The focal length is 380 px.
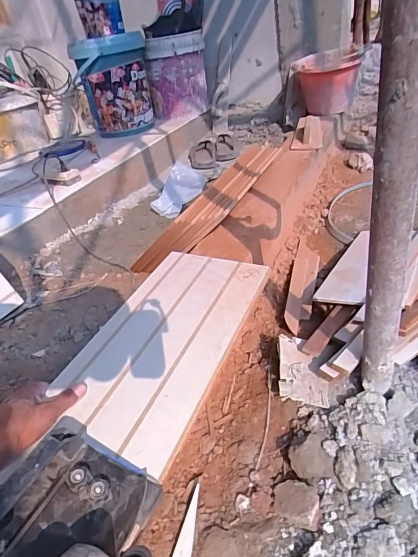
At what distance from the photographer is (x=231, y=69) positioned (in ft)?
6.009

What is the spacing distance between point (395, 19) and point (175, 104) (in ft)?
5.470

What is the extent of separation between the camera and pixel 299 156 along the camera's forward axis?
1249 mm

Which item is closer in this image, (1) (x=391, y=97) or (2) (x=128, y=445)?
(1) (x=391, y=97)

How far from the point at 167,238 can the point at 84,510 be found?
600 millimetres

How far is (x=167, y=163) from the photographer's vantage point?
1.706m

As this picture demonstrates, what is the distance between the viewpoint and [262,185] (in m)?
1.072

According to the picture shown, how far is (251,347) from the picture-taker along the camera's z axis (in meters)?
0.702

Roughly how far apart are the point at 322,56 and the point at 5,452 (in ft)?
5.788

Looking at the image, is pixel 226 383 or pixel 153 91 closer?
pixel 226 383

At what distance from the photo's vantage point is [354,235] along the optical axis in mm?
984

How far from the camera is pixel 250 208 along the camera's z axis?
3.146 feet

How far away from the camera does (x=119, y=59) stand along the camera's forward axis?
154.7cm

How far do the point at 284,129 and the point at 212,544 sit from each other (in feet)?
5.541

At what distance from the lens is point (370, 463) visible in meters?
0.481

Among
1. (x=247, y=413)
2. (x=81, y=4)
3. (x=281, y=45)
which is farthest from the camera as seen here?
(x=281, y=45)

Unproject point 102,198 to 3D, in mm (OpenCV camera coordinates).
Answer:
(-384, -287, 1357)

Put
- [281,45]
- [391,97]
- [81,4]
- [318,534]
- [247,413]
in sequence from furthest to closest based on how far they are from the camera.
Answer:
[281,45], [81,4], [247,413], [318,534], [391,97]

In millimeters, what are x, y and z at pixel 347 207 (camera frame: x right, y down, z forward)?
(434, -222, 1180)

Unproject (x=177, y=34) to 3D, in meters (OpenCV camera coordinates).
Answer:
(-0.136, -1.061, 1.637)

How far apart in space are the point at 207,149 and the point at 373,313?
146.1cm

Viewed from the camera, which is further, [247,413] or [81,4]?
[81,4]

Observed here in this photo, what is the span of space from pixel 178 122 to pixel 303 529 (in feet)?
5.473
